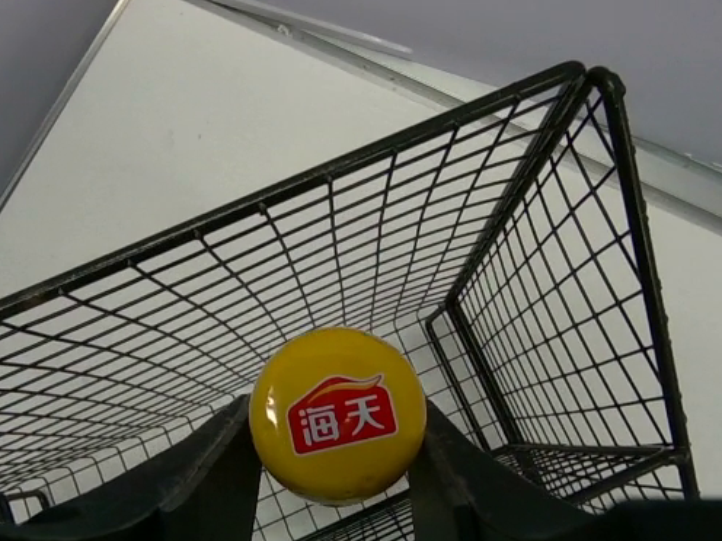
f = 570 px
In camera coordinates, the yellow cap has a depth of 10.4 centimeters.
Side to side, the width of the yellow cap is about 3.3 centimeters.
